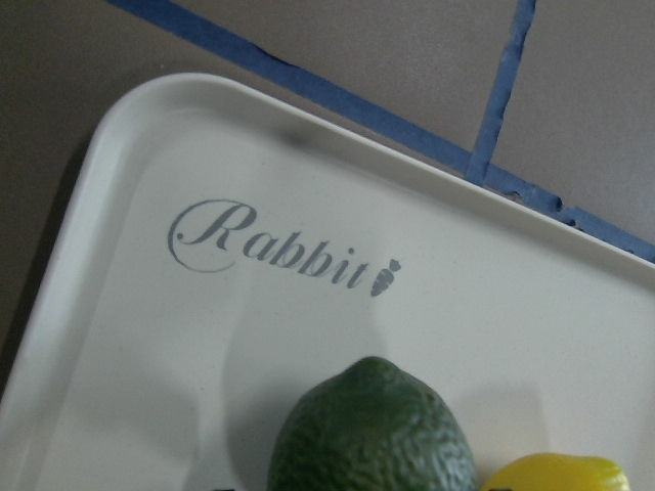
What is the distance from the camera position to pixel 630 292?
0.779 ft

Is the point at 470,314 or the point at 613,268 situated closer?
the point at 470,314

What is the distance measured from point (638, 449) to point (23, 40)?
0.319 m

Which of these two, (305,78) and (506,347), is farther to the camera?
(506,347)

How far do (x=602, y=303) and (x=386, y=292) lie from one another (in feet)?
0.385

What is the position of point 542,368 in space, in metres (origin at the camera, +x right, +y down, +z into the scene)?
(0.099, 0.056, 0.220)

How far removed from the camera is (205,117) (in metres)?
0.163

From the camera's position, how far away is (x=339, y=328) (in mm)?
184

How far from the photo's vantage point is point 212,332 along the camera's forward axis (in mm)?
168

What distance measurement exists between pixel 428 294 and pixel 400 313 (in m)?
0.015

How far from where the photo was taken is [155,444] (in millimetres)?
162

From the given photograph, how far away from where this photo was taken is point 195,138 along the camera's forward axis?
6.45 inches

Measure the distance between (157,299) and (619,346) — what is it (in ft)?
0.717

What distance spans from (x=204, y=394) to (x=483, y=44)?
0.182 meters

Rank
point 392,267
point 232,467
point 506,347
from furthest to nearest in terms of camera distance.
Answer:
point 506,347 > point 392,267 > point 232,467

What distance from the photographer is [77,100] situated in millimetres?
151

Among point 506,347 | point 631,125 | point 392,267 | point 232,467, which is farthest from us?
point 631,125

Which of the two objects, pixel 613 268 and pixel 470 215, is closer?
pixel 470 215

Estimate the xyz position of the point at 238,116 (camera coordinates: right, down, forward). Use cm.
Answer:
(-3.1, -4.6, 16.5)

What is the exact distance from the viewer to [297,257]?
0.583ft

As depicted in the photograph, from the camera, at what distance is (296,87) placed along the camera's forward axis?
177mm

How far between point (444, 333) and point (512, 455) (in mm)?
68

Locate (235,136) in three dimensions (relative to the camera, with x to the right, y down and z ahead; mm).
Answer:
(-33, -40, 169)
